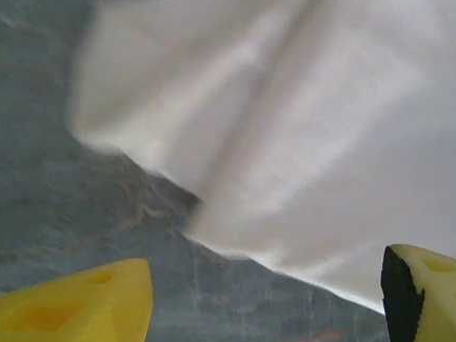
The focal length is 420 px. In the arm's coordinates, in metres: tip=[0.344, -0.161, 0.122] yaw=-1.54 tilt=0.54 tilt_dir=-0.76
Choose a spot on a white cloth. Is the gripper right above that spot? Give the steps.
White cloth: pixel (357, 82)
Where the gripper would land: (176, 171)
Gap right in the image ≈ 0.096 m
Gap up in the image ≈ 0.040 m
Image right, in the arm's axes = (cos(yaw), sin(yaw)) = (cos(-1.54), sin(-1.54)) = (0.031, -1.000)
Image up, in the arm's axes = (-sin(yaw), cos(yaw)) = (1.000, 0.031)
Move = gap right × image right + gap up × image up = 0.096 × (0.031, -1.000) + 0.040 × (1.000, 0.031) = (0.043, -0.095) m
Target = tip + move = (0.344, -0.161) + (0.043, -0.095) = (0.387, -0.256) m
Length of the move = √(0.043² + (-0.095)²) = 0.104 m
Lined up (within 0.02 m)? 0.104 ≥ 0.02, so no
